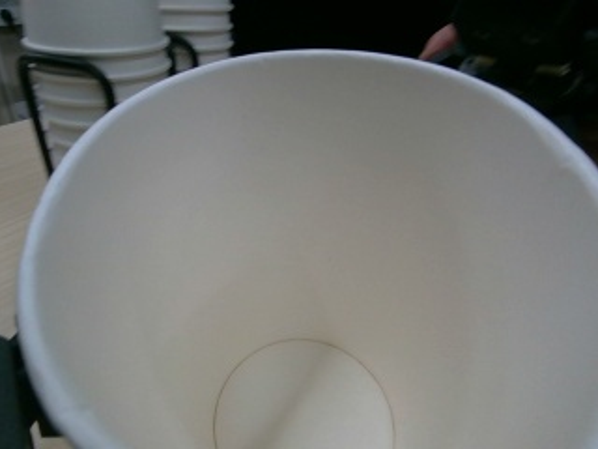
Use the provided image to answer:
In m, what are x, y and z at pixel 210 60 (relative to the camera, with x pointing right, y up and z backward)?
(-0.071, 0.130, -0.315)

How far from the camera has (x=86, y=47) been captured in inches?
8.39

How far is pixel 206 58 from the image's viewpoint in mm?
311

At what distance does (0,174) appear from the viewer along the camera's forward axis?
34.9cm

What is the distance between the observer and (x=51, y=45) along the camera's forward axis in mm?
212

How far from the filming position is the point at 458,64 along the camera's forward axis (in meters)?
0.195

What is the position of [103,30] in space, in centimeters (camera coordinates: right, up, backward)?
(-10.8, 10.8, -21.4)

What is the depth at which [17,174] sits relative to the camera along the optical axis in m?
0.352

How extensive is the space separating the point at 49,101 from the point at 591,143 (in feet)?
0.905

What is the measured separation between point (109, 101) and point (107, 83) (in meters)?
0.010

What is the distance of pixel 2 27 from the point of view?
1.282 m

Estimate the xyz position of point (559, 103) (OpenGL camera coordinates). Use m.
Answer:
(0.099, 0.046, -0.164)

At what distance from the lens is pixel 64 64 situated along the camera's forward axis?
0.211 metres

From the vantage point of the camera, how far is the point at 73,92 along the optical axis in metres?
0.224
